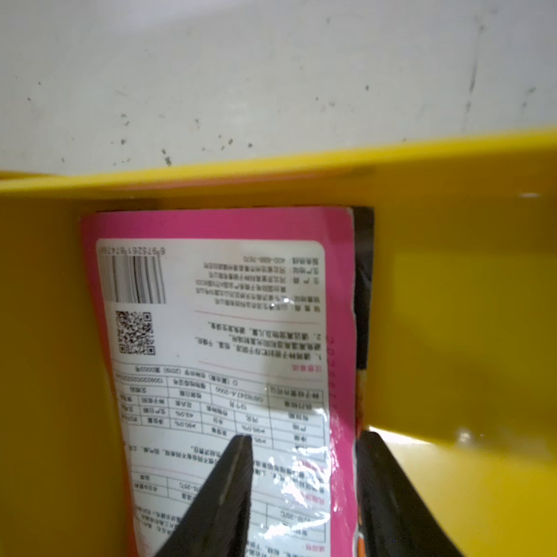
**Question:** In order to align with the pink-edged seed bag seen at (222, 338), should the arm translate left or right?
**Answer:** Left

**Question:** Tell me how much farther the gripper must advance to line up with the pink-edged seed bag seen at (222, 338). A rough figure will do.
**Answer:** Around 3 centimetres

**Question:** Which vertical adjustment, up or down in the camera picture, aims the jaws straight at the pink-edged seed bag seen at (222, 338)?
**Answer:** Up

